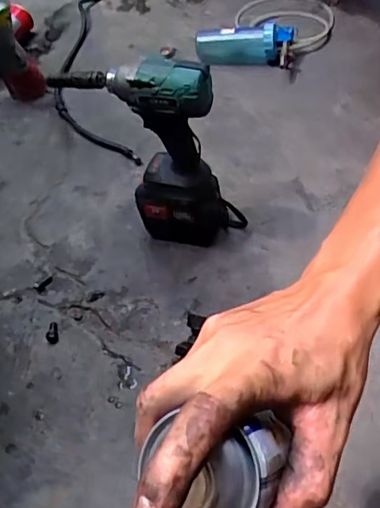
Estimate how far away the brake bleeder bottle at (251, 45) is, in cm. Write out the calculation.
Opposite edges: (195, 37), (294, 41)
True span ~ 20.8 cm
Span in the image = sqrt((294 - 195)**2 + (41 - 37)**2) = 99 px
Focal length ~ 530 px
Depth = focal length * true span / span in the image = 530 * 20.8 / 99 = 111.4 cm
